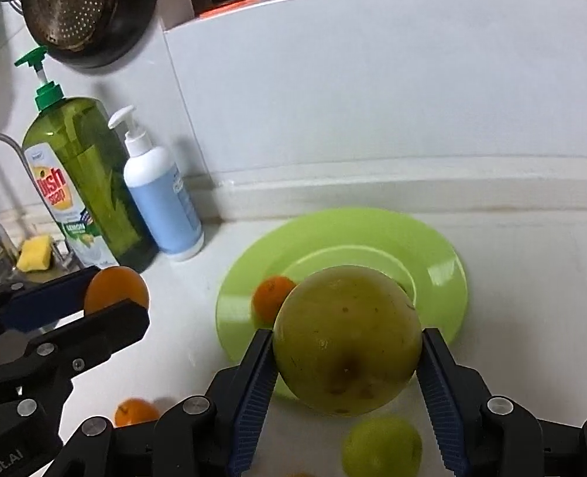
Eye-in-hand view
The real-world distance between the large yellow-green round fruit at <348, 340> and the spot at pixel <261, 78> is approximately 32.3 centimetres.
In this image, the depth of the spot at pixel <261, 78> is roughly 34.7 centimetres.
From where the picture was taken, the spot at pixel <139, 426> is about 7.5 centimetres away.
The large yellow-green round fruit at <348, 340> has a depth from the camera of 9.2 centimetres.
Measured from the camera, the spot at pixel <75, 422> is 26.7 centimetres away.
By my estimate, the spot at pixel <373, 462> is 16.5 centimetres from the camera.
